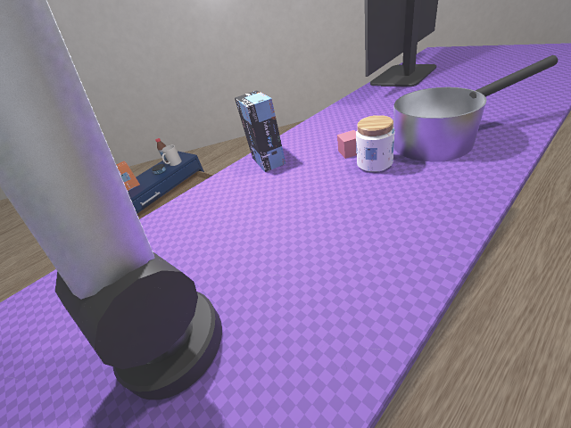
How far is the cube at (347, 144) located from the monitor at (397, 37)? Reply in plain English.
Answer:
Approximately 52.9 centimeters.
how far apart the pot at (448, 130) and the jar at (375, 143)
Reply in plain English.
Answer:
approx 13.9 centimeters
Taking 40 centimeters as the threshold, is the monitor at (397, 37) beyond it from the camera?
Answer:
yes
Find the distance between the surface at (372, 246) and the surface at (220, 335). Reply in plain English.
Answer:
Roughly 25.9 centimeters in a straight line.
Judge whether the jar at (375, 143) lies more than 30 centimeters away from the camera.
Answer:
yes
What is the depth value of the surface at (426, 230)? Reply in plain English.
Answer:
Estimated at 44.7 centimeters.
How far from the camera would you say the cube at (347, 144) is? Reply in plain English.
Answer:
Depth: 64.2 centimeters.
